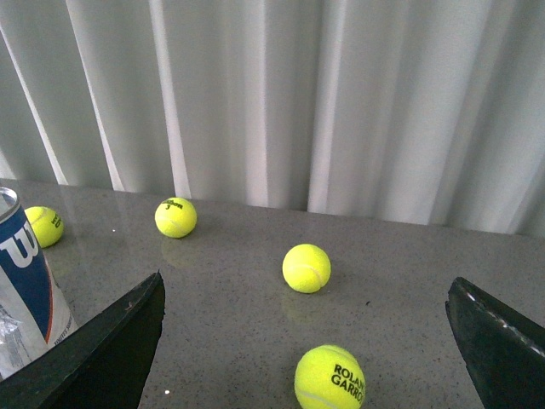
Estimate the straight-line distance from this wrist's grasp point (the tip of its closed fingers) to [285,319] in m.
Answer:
0.360

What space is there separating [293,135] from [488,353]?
0.558 m

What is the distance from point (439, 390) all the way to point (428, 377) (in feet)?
0.053

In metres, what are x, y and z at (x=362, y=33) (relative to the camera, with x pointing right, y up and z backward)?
(0.132, 0.259, -0.498)

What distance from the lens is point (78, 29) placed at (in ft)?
1.773

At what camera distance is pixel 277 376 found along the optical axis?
37.1 cm

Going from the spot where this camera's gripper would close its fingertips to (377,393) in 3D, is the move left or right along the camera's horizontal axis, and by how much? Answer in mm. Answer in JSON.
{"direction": "right", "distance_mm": 104}

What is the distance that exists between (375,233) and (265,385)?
358 mm

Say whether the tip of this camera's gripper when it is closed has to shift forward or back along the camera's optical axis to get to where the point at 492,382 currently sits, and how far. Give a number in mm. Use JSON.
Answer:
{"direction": "back", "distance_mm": 19}

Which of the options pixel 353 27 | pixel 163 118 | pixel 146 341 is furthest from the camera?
pixel 163 118

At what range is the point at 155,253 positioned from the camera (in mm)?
553

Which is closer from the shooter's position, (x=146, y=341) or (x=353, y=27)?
(x=146, y=341)

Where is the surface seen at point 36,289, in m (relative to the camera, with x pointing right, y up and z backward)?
(-0.183, -0.062, -0.260)

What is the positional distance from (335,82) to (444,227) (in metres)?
0.351

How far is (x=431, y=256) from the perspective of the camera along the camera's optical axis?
56.6 cm

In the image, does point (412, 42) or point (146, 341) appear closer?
point (146, 341)

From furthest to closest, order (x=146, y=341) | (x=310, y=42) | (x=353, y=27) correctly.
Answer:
(x=310, y=42) > (x=353, y=27) > (x=146, y=341)

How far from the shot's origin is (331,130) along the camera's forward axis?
57.5 centimetres

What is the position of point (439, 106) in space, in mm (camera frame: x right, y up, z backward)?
(266, 164, -538)

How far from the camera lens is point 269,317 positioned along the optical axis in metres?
0.443

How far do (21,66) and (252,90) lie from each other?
42.1 cm

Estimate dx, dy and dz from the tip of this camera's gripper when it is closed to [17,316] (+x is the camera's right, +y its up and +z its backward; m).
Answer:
(-0.200, -0.059, -0.152)

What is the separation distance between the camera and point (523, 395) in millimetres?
73

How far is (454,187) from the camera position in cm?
63.5

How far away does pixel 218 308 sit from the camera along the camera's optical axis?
0.453m

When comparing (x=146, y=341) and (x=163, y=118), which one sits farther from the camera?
(x=163, y=118)
